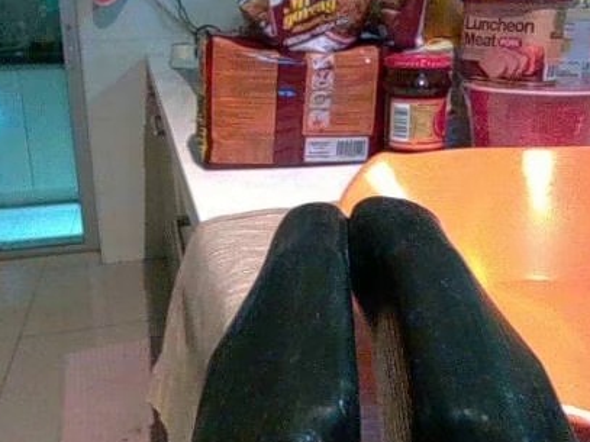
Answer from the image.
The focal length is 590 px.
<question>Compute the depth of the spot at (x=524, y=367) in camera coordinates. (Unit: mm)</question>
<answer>63 mm.</answer>
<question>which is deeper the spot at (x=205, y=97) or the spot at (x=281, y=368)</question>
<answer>The spot at (x=205, y=97).</answer>
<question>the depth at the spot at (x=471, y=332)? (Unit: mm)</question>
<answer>65 mm.</answer>
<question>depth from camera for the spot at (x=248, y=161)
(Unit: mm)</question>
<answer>520 mm.</answer>
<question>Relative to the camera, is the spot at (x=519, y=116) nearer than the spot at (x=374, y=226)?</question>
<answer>No.</answer>
